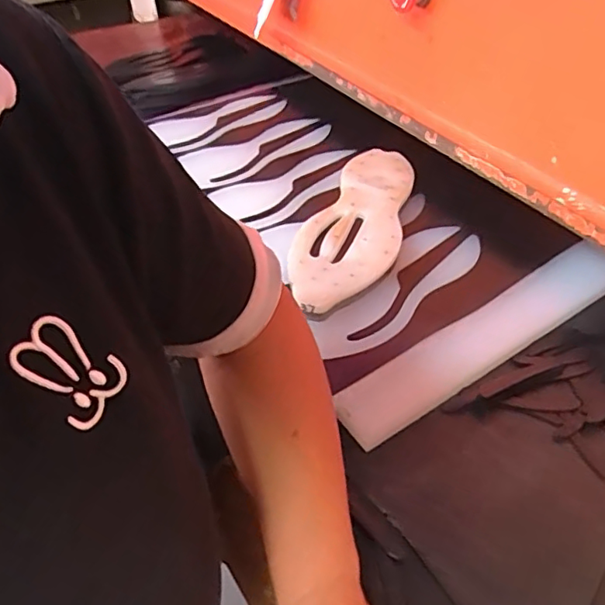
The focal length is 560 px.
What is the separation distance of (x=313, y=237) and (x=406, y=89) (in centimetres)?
28.7

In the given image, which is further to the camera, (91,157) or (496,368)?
(496,368)

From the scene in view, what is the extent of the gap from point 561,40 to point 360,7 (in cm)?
28.8

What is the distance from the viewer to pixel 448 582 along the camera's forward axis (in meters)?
0.37

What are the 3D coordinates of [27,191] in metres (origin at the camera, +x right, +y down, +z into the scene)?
(-0.096, -0.039, 0.201)

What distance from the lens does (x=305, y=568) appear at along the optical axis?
317mm

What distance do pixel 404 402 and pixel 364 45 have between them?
0.52 metres

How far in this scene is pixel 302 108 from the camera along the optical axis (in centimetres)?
86.7

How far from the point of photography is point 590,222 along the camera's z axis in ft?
1.67

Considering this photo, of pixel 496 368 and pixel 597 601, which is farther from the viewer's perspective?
pixel 496 368

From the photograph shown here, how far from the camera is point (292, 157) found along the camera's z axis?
2.384 ft

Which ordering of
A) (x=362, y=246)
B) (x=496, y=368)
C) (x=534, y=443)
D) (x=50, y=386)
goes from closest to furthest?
1. (x=50, y=386)
2. (x=534, y=443)
3. (x=496, y=368)
4. (x=362, y=246)

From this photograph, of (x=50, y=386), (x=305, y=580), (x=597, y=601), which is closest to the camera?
(x=50, y=386)

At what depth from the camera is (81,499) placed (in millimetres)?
204

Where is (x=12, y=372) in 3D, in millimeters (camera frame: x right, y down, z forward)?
(-95, 23, 190)

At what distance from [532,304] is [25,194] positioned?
46.8cm

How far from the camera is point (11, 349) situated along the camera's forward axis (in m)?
0.19

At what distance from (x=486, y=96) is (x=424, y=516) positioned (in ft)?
1.56

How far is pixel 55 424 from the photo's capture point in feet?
0.66

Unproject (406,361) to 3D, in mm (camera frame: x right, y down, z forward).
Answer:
(91, 51, 480)

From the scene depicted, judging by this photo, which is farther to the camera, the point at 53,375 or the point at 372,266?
the point at 372,266

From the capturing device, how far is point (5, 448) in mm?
187

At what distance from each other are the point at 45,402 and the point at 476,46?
603 millimetres
